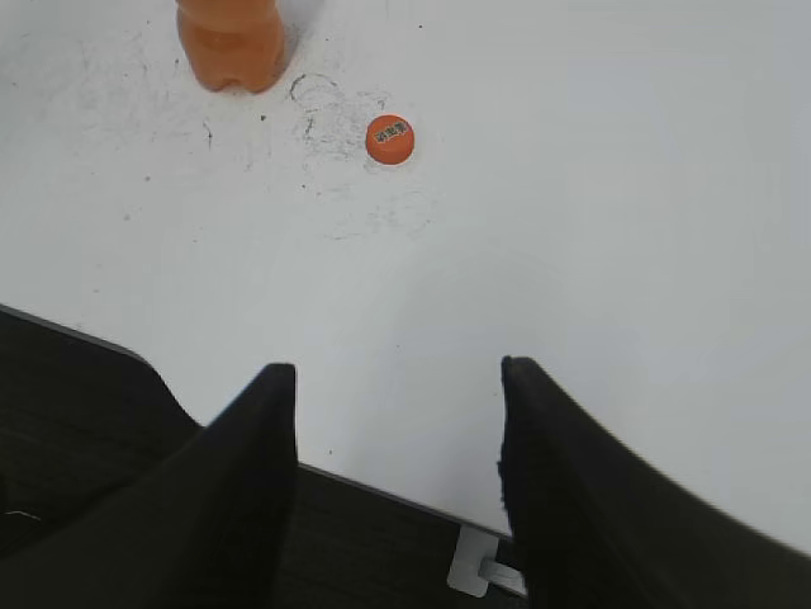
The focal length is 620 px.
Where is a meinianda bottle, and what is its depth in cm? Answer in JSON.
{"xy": [231, 43], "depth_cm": 34.8}
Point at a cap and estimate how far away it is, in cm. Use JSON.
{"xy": [390, 138], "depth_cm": 36.8}
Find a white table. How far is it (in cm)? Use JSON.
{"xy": [634, 190], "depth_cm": 38.4}
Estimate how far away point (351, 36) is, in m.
0.42
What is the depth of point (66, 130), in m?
0.36
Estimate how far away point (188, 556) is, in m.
0.06
